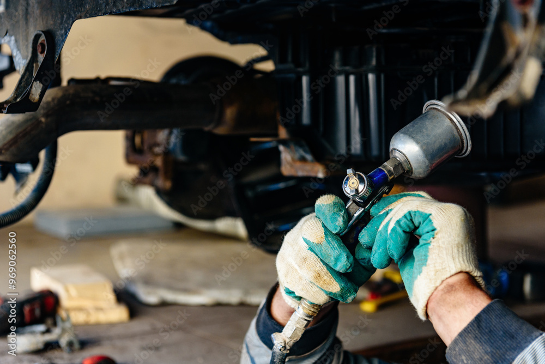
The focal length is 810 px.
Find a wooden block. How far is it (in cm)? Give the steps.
Location: (75, 286)
Endpoints: (30, 274), (114, 296)
Apparent span = sqrt((114 - 30)^2 + (296 - 274)^2) = 87 px
Physical span ≈ 17.9 cm
Depth = focal length * physical span / apparent span = 810 * 17.9 / 87 = 166.7 cm
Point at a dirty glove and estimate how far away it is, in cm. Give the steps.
Location: (431, 245)
Endpoints: (372, 219), (481, 272)
Apparent span = sqrt((481 - 372)^2 + (272 - 219)^2) = 121 px
Physical span ≈ 14.2 cm
Depth = focal length * physical span / apparent span = 810 * 14.2 / 121 = 95.1 cm
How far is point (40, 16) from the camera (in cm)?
119.9
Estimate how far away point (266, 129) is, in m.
1.355
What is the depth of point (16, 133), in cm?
115.7
